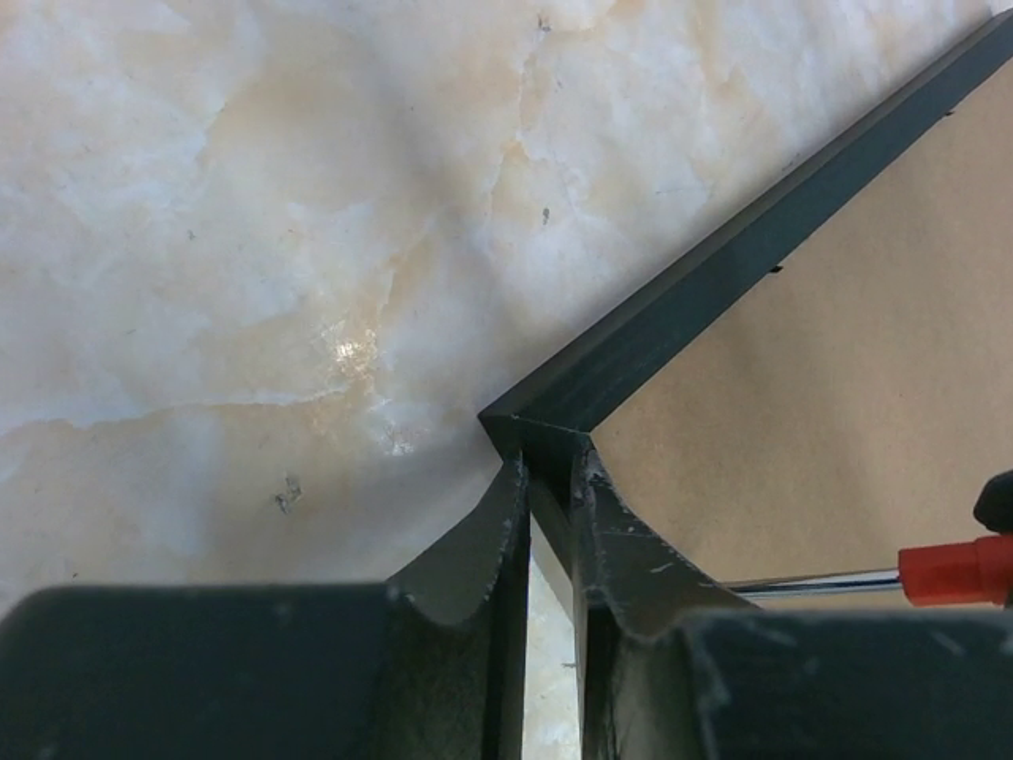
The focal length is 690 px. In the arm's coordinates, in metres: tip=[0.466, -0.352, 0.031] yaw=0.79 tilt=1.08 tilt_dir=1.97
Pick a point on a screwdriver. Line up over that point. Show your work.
Screwdriver: pixel (948, 573)
Where the gripper would land: (552, 468)
Gap right in the picture ≈ 0.055 m
Gap up in the picture ≈ -0.020 m
Picture right, in the arm's axes = (cos(yaw), sin(yaw)) = (cos(0.79), sin(0.79)) = (0.704, 0.710)
Picture up, in the arm's axes = (-sin(yaw), cos(yaw)) = (-0.710, 0.704)
Move = gap right × picture right + gap up × picture up = 0.055 × (0.704, 0.710) + (-0.020) × (-0.710, 0.704) = (0.053, 0.025) m
New position = tip + move = (0.466, -0.352) + (0.053, 0.025) = (0.519, -0.327) m
Distance to move = √(0.053² + 0.025²) = 0.059 m
Lined up before moving (within 0.02 m)? 0.059 ≥ 0.02, so no
